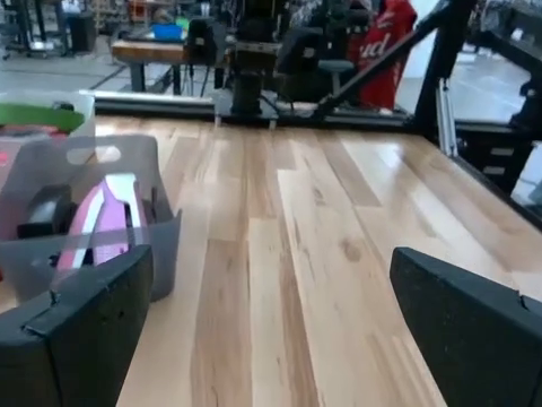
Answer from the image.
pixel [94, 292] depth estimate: 7 cm
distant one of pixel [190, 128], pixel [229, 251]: Pixel [190, 128]
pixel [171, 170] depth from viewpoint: 52 cm
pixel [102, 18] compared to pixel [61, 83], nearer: Pixel [61, 83]
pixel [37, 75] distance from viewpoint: 352 cm
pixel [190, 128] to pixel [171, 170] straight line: 19 cm
